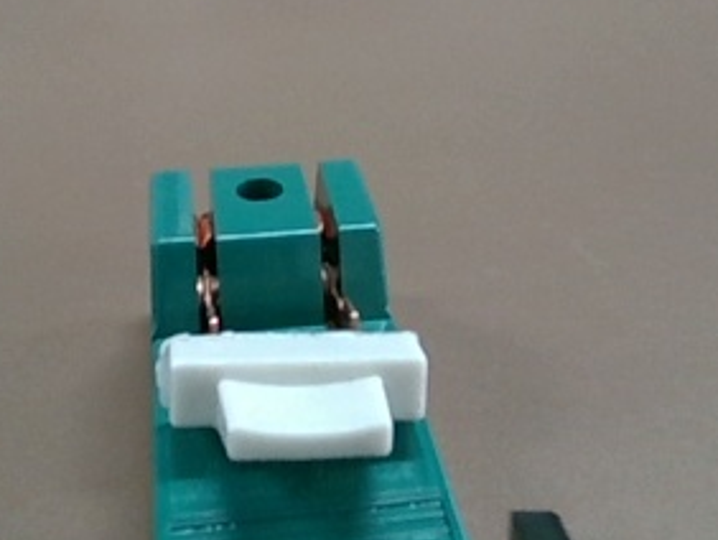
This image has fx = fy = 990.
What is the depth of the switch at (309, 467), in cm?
13.9
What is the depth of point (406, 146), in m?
0.300
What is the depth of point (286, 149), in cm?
29.8
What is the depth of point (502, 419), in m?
0.193
